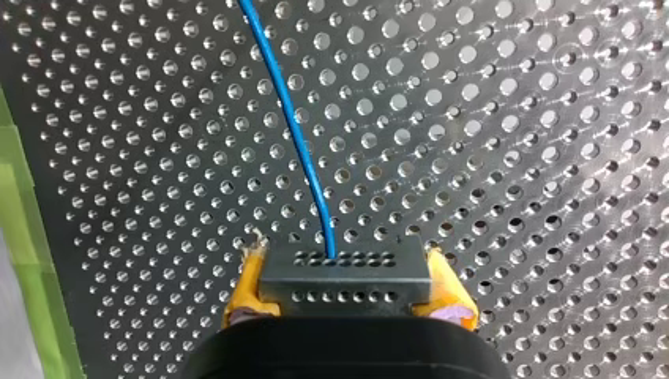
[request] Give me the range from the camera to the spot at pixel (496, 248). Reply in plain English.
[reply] 288 millimeters.
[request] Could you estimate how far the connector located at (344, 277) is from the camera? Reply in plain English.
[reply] That's 111 millimeters.
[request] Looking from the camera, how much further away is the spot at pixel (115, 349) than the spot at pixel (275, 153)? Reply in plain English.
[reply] Roughly 79 millimeters farther from the camera.
